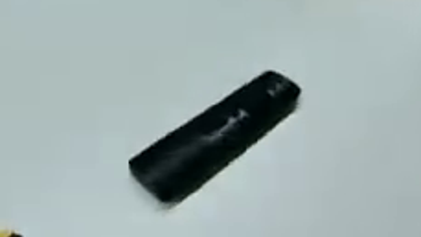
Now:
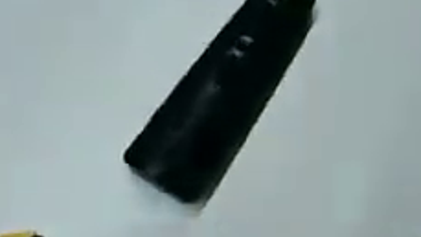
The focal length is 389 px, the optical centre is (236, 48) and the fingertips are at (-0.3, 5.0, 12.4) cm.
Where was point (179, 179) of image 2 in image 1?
[163, 183]
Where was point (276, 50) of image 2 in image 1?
[258, 124]
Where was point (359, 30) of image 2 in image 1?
[334, 118]
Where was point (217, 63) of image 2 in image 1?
[214, 121]
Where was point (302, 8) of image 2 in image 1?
[289, 98]
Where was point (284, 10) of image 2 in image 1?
[276, 99]
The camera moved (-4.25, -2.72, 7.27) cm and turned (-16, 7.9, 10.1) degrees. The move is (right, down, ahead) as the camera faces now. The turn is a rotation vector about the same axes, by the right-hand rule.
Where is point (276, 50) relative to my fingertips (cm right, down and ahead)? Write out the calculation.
Same point in image 1: (258, 124)
Lens distortion: small
Without the rotation = (258, 124) rotated by (16, -7.9, -10.1) degrees = (208, 15)
Shift in x = 208 - 276 = -68 px
Pixels from centre = 208 - 236 = -28 px
Depth = (focal length · move right - pixels from centre · move ahead) / shift = (389 · (-4.25) - (-28) · 7.27) / (-68) = (-1653.25 - (-203.56)) / (-68) = -1449.69 / (-68) = 21.3 cm
Right of the camera = (x - centre x) · depth / focal length = (276 - 236) · 21.3 / 389 = 2.2 cm
Down from the camera = (y - centre y) · depth / focal length = (50 - 48) · 21.3 / 389 = 0.1 cm
From the fingertips = (right, down, depth) - fingertips = (2.2, 0.1, 21.3) - (-0.3, 5.0, 12.4) = (2.5, -4.9, 8.9) cm
Is that point where the fingertips would close? no
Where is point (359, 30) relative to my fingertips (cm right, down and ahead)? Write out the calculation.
Same point in image 1: (334, 118)
Lens distortion: small
Without the rotation = (334, 118) rotated by (16, -7.9, -10.1) degrees = (279, -5)
Shift in x = 279 - 359 = -80 px
Pixels from centre = 279 - 236 = 43 px
Depth = (focal length · move right - pixels from centre · move ahead) / shift = (389 · (-4.25) - 43 · 7.27) / (-80) = (-1653.25 - 312.61) / (-80) = -1965.86 / (-80) = 24.6 cm
Right of the camera ≈ 8.0 cm
Down from the camera ≈ -1.2 cm
From the fingertips = (right, down, depth) - fingertips = (8.0, -1.2, 24.6) - (-0.3, 5.0, 12.4) = (8.3, -6.2, 12.2) cm
Is that point where the fingertips would close? no
